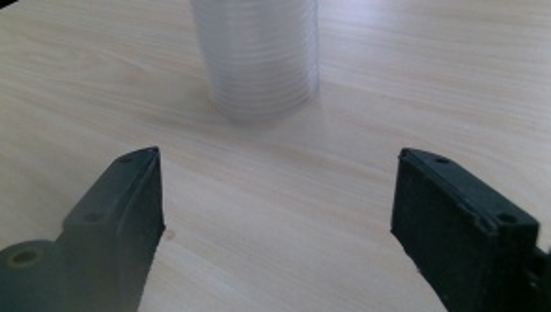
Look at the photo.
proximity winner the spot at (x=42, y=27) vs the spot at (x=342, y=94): spot at (x=342, y=94)
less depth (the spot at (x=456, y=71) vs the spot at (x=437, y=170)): spot at (x=437, y=170)
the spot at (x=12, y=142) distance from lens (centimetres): 24.9
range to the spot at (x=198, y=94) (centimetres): 26.8
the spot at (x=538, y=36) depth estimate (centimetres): 27.8
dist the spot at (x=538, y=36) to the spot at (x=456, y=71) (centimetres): 7.0
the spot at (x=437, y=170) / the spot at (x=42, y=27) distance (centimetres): 42.5
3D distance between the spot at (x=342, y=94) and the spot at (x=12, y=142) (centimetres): 21.3
